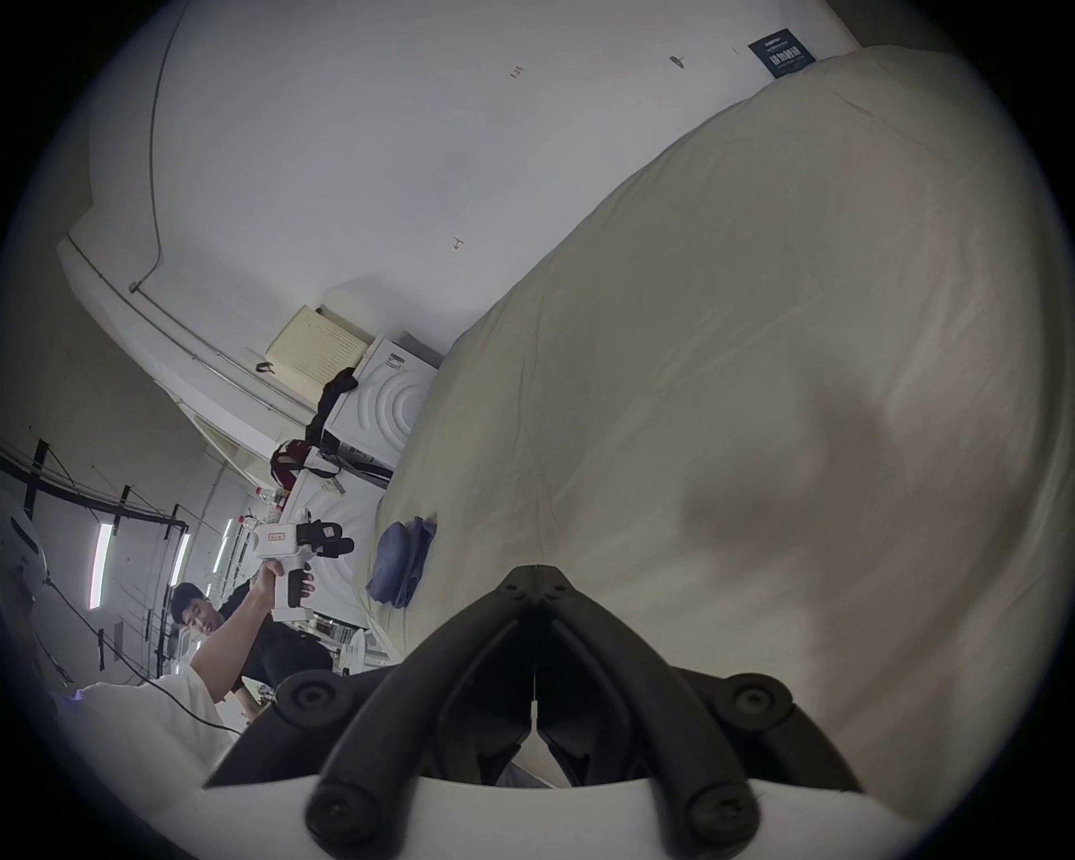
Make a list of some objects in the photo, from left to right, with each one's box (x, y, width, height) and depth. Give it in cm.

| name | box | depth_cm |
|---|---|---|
| white washing machine | [281, 470, 103, 158] | 106.4 |
| black cloth | [305, 367, 53, 87] | 119.1 |
| white washing machine | [324, 337, 112, 132] | 123.9 |
| folded blue cloth | [366, 517, 70, 91] | 49.2 |

